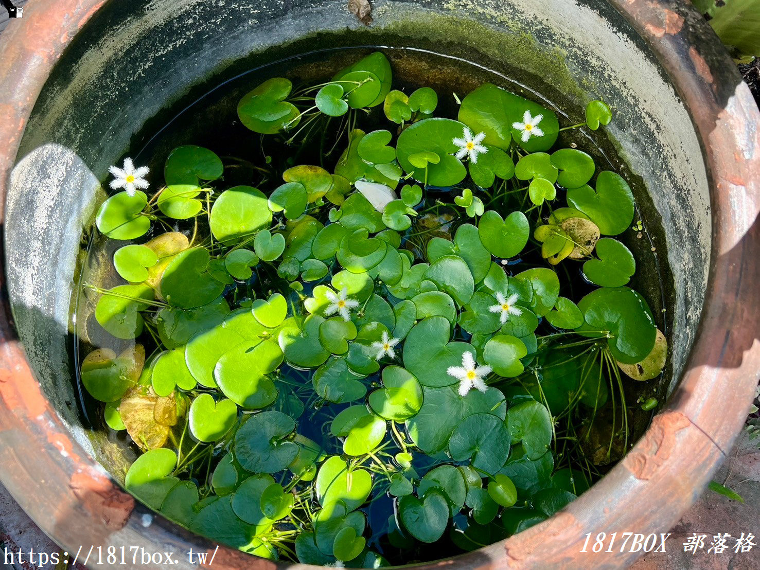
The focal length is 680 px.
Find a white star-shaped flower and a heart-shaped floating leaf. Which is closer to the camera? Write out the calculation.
White star-shaped flower: at (470, 375), depth ≈ 48.9 cm
Heart-shaped floating leaf: at (503, 116), depth ≈ 57.7 cm
Compare the depths: 48.9 < 57.7
Answer: white star-shaped flower
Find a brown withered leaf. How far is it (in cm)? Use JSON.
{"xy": [149, 415], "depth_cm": 51.9}
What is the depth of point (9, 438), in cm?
37.4
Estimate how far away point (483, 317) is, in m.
0.517
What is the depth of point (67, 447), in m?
0.374
